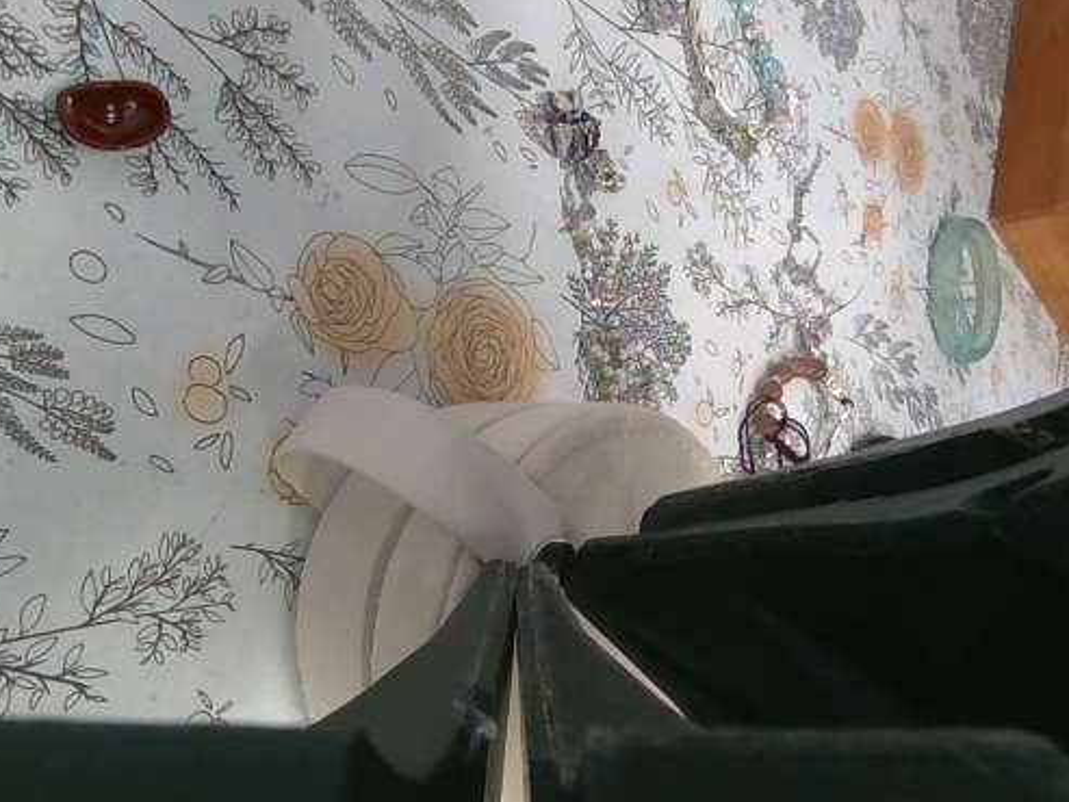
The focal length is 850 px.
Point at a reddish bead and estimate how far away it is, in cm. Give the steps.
Location: (113, 115)
Endpoints: (113, 81), (113, 148)
Apparent span = 148 - 81 = 67 px
True span: about 1.2 cm
Depth = focal length * true span / apparent span = 850 * 1.2 / 67 = 15.2 cm
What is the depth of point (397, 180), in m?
0.20
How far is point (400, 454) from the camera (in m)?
0.15
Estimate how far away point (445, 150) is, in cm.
20.8
